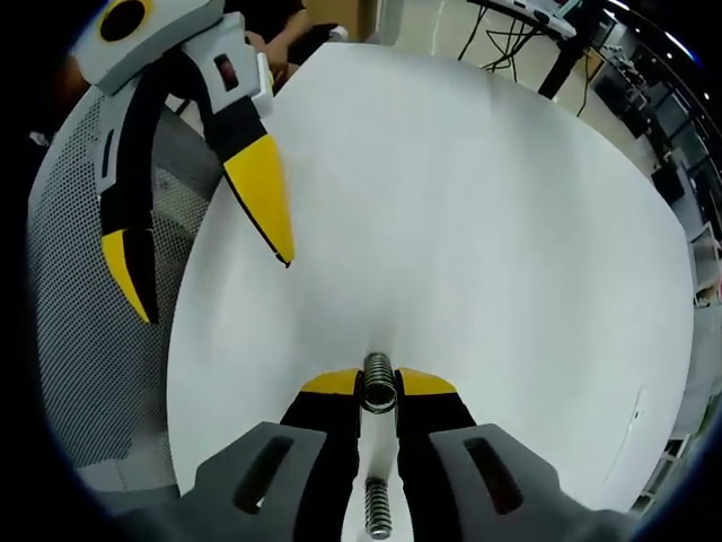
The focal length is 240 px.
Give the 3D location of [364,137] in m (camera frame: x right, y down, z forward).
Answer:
(-0.005, -0.115, 0.188)

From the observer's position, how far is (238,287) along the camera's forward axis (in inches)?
5.99

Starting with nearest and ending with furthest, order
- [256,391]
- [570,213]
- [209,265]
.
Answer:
[256,391] < [209,265] < [570,213]

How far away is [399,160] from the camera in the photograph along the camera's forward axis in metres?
0.182

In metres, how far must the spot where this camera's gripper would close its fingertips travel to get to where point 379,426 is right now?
0.041

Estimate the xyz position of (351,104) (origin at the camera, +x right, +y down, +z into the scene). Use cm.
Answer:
(-1.9, -16.5, 20.1)

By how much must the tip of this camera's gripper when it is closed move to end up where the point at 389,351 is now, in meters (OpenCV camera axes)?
(0.008, -0.009, 0.019)

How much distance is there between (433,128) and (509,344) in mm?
199

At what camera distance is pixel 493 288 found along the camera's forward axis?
0.157m

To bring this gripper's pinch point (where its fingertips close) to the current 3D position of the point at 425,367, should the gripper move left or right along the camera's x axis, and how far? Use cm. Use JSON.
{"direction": "right", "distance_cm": 3.2}

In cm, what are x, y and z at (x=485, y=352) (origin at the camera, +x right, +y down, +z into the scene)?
(8.0, 5.9, 14.5)

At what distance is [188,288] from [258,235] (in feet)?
0.246

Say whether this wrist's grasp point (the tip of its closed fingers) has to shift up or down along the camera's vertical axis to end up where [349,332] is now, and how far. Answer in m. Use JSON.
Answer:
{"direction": "up", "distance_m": 0.021}

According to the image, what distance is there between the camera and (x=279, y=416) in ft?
0.427

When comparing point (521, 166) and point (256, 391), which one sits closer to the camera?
point (256, 391)

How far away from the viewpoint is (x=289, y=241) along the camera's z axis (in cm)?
8.7

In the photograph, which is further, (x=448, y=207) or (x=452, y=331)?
(x=448, y=207)

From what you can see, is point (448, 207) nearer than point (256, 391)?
No

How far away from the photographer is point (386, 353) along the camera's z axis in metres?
0.144

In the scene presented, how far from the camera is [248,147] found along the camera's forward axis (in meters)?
0.070

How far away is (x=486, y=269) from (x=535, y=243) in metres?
0.059

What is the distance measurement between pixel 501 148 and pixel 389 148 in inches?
4.61

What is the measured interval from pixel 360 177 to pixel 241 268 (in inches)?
4.41

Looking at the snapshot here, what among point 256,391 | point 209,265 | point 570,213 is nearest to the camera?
point 256,391

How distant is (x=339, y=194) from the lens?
17.2 centimetres

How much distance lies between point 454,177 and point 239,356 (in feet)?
0.698

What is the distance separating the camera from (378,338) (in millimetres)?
147
